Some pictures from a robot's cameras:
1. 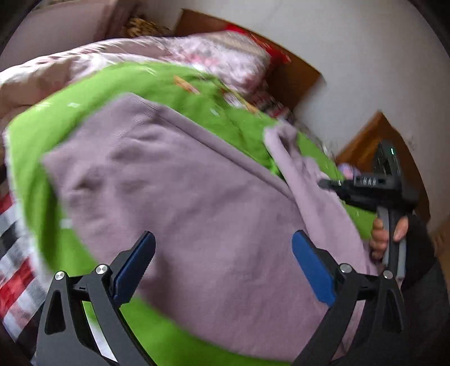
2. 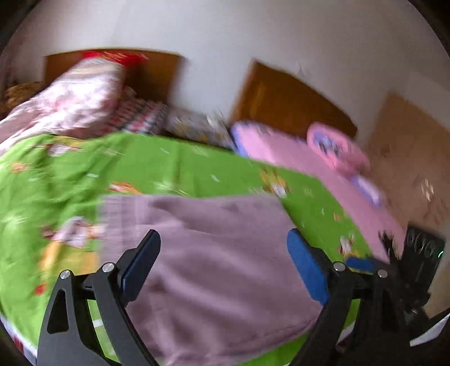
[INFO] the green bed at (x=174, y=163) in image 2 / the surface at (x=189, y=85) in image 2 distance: 1.253 meters.
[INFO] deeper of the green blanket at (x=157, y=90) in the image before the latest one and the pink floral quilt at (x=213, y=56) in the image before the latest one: The pink floral quilt.
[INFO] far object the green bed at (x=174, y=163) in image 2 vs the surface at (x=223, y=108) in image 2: The surface at (x=223, y=108) in image 2.
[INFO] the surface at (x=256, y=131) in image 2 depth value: 1.251 meters.
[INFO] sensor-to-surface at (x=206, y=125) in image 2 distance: 1.297 meters.
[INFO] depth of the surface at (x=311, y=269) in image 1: 0.082 meters.
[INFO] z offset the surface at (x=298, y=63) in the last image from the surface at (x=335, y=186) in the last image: 0.281 meters.
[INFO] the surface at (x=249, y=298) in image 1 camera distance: 0.120 meters.
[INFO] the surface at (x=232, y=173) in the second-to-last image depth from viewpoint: 0.193 meters.
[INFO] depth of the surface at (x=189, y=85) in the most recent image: 1.332 meters.
